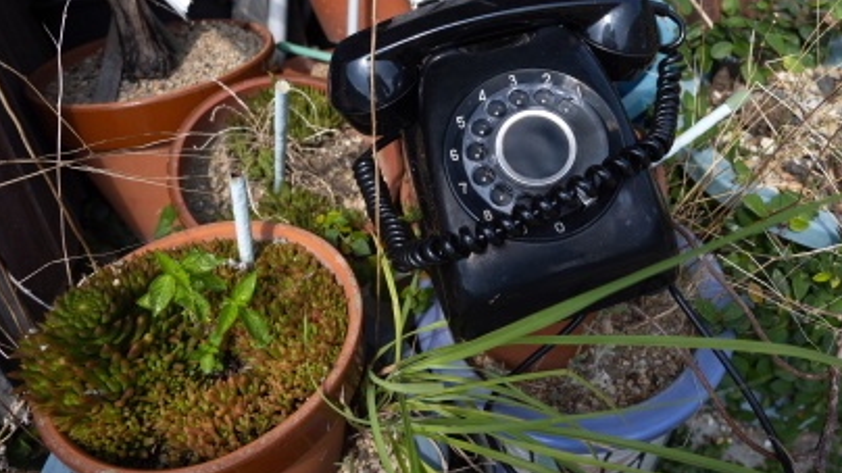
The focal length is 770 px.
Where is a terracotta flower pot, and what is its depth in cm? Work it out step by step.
Position in the image: (132, 132)
Edge pixels: (80, 159), (274, 46)
Apparent span = sqrt((274 - 80)^2 + (159 - 46)^2) = 225 px
Actual span ≈ 22.7 cm
Distance from the camera = focal length * actual span / apparent span = 770 * 22.7 / 225 = 77.7 cm
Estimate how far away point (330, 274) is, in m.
0.58
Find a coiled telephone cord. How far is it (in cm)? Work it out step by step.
Position in the image: (545, 201)
Edge pixels: (386, 251), (678, 109)
Apparent span = sqrt((678 - 386)^2 + (251 - 109)^2) = 325 px
Actual span ≈ 20.2 cm
Distance from the camera = focal length * actual span / apparent span = 770 * 20.2 / 325 = 47.9 cm
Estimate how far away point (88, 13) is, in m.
0.96
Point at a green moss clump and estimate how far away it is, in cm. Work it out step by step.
Position in the image: (161, 371)
Edge pixels: (23, 392), (344, 326)
Apparent span = sqrt((344 - 23)^2 + (392 - 326)^2) = 328 px
Actual span ≈ 21.2 cm
Distance from the camera = focal length * actual span / apparent span = 770 * 21.2 / 328 = 49.8 cm
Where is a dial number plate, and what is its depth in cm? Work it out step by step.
Position in the image: (528, 144)
Edge pixels: (447, 176), (611, 113)
Apparent span = sqrt((611 - 447)^2 + (176 - 113)^2) = 176 px
Actual span ≈ 11.4 cm
Distance from the camera = focal length * actual span / apparent span = 770 * 11.4 / 176 = 49.9 cm
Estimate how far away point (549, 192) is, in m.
0.48
